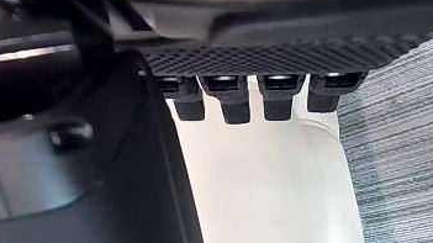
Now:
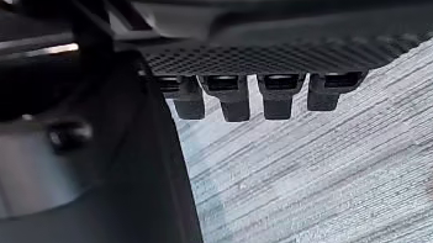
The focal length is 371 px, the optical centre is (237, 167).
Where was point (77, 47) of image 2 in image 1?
on the gripper
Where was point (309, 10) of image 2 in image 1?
on the gripper
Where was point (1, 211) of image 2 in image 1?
on the gripper
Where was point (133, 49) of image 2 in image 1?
on the gripper
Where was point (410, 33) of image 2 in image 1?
on the gripper
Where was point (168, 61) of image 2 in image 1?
on the gripper
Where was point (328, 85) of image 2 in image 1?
on the gripper
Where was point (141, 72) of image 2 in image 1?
on the gripper
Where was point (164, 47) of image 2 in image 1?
on the gripper
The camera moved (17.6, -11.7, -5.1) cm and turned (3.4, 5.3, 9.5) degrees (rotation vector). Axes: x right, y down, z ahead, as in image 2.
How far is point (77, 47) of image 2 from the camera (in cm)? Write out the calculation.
Match in image 1: it moves with the camera, so can't triangulate
Estimated depth ≈ 4.8 cm
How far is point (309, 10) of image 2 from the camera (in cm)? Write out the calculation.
Match in image 1: it moves with the camera, so can't triangulate
Estimated depth ≈ 4.9 cm
